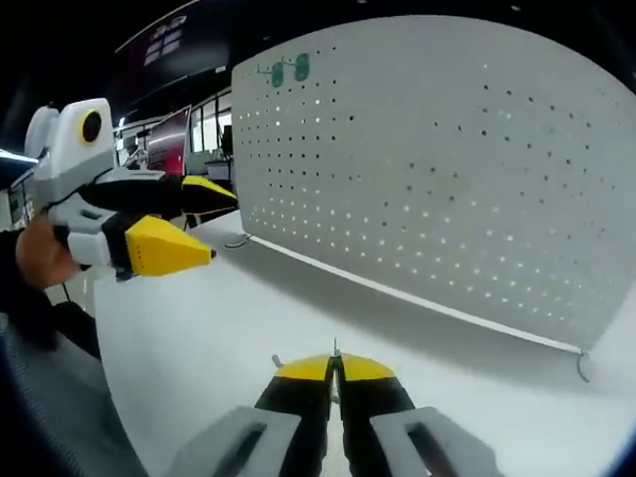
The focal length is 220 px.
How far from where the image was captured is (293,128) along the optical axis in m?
0.30

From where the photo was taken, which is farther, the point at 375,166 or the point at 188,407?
the point at 375,166

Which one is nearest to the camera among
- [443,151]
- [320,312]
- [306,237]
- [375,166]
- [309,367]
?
[309,367]

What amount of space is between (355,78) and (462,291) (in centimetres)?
29.5

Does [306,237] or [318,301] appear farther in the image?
[306,237]

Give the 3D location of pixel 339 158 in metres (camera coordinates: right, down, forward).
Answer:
(0.026, -0.103, 0.276)

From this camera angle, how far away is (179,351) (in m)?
0.21

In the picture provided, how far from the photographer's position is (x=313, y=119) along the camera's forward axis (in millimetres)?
275

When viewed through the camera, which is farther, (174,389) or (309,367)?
(174,389)

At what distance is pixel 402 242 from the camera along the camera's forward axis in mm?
265

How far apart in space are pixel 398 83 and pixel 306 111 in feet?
0.44

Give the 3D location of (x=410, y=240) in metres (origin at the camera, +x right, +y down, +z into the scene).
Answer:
(0.112, 0.002, 0.257)

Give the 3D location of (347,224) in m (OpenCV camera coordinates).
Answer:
(0.041, -0.019, 0.308)

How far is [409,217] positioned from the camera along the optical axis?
0.25 metres

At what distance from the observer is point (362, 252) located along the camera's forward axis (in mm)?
309

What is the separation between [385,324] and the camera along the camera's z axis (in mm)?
253

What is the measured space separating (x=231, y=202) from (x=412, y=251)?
212mm

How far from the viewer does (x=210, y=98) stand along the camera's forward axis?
3.85 m

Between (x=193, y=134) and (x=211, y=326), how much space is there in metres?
5.30

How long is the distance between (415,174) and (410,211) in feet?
0.15

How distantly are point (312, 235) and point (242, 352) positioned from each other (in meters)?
0.20

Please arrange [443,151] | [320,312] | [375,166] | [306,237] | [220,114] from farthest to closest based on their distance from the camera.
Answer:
[220,114] → [306,237] → [320,312] → [375,166] → [443,151]

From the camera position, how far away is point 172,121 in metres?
0.57
